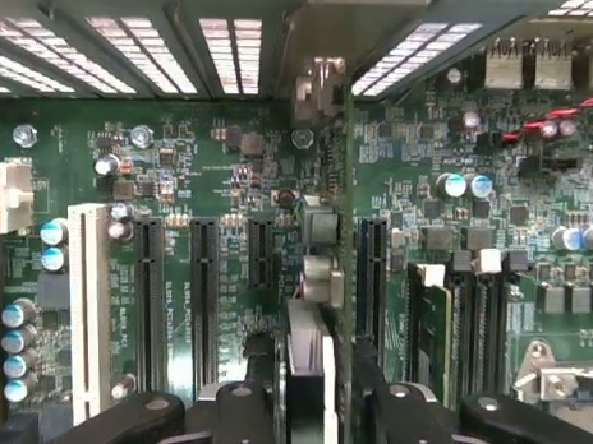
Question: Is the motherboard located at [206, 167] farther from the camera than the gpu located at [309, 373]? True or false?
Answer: true

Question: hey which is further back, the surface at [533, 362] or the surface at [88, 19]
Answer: the surface at [533, 362]

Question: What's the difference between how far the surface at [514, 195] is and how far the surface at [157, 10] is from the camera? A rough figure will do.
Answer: about 109mm

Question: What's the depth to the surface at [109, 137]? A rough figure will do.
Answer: about 179mm

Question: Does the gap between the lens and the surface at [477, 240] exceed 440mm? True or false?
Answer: false

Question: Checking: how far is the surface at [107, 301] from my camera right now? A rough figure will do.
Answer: about 181mm

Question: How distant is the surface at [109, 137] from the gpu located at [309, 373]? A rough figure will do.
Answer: about 115mm

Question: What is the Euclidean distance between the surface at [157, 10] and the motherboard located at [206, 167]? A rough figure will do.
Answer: about 101mm

